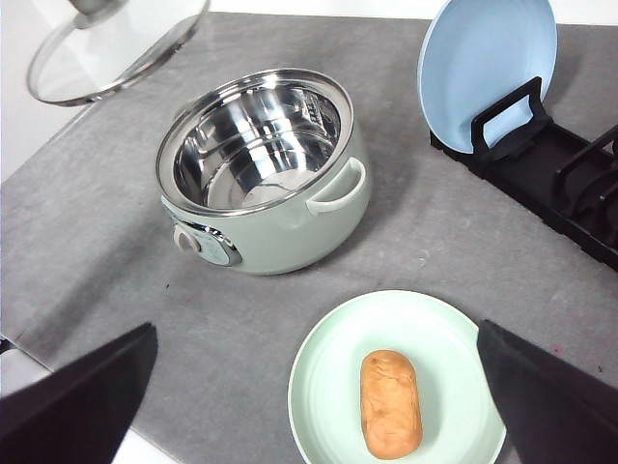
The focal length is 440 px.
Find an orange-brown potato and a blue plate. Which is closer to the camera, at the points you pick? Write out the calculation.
Orange-brown potato: at (389, 395), depth ~ 37.5 cm
Blue plate: at (486, 47), depth ~ 51.8 cm
Compare the depths: 37.5 < 51.8
Answer: orange-brown potato
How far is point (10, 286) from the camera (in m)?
0.642
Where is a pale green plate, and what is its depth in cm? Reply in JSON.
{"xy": [408, 323], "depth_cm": 45.4}
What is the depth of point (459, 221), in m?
0.519
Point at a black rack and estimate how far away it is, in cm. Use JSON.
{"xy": [561, 174], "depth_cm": 44.4}
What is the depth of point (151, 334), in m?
0.116
